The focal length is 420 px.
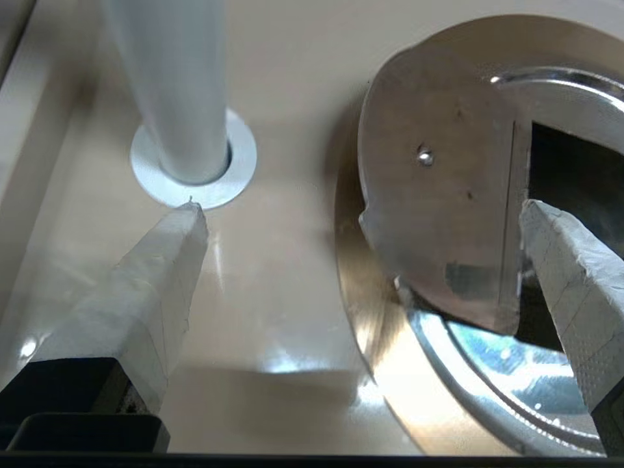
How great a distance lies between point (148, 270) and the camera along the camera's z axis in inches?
3.90

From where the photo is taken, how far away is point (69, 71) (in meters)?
0.207

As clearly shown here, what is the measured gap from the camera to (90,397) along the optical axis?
70 mm

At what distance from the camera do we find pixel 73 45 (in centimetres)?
20.8

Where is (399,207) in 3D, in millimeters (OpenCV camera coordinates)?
(44, -13, 209)

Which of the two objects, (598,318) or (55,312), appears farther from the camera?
(55,312)

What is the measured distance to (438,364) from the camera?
198 millimetres

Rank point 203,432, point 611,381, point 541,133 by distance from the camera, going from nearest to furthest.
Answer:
point 611,381 < point 203,432 < point 541,133

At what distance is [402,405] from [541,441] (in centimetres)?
7.1

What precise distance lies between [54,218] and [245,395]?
117 millimetres

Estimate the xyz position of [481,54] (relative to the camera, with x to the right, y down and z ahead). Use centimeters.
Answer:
(10.8, -11.4, 26.4)

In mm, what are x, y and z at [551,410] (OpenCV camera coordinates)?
(117, 87, 200)

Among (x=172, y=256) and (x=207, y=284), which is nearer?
(x=172, y=256)

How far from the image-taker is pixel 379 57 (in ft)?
0.860

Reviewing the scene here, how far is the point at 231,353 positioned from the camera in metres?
0.189

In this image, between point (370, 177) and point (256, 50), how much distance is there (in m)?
0.107

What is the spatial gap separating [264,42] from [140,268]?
191 mm

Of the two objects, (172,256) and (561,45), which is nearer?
(172,256)

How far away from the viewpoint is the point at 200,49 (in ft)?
0.455

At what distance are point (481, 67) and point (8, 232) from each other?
0.266 metres

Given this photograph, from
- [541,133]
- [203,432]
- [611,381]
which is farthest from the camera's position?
[541,133]

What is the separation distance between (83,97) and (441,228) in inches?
7.57

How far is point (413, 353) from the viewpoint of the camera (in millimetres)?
199
